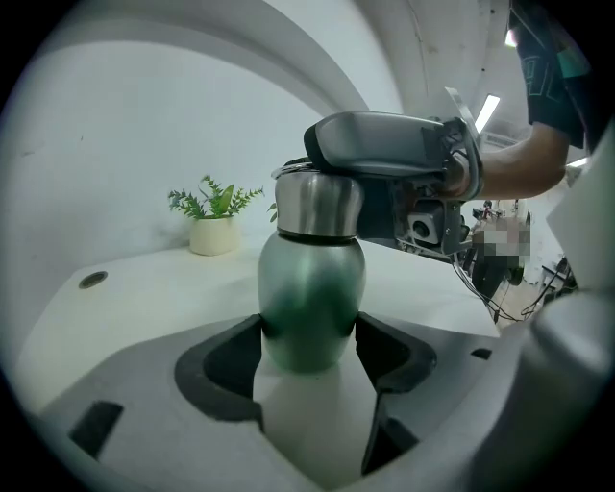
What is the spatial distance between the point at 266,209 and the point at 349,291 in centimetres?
48.3

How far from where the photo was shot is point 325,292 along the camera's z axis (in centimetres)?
6.4

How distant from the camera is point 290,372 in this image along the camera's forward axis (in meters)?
0.09

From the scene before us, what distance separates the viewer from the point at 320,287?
63 mm

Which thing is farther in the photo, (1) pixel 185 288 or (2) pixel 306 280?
(1) pixel 185 288

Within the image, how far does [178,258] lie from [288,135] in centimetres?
54.4

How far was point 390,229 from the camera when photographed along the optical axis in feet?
0.44

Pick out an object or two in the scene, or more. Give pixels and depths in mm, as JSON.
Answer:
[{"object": "green travel cup", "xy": [308, 307], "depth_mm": 65}]

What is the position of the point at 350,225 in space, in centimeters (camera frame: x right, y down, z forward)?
(2.0, -0.9, 6.6)

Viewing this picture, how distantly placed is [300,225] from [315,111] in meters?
0.79

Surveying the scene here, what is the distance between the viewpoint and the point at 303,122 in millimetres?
511

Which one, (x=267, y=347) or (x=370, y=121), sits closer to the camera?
(x=370, y=121)

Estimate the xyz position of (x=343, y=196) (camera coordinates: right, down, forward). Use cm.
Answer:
(1.6, -2.2, 6.2)

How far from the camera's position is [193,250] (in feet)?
0.89

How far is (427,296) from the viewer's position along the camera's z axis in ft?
0.63

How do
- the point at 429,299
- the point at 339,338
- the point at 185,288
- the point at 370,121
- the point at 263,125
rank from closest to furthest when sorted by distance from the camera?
the point at 370,121 < the point at 339,338 < the point at 185,288 < the point at 429,299 < the point at 263,125

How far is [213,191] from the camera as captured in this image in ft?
0.95

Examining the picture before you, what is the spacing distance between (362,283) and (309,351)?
0.05 metres
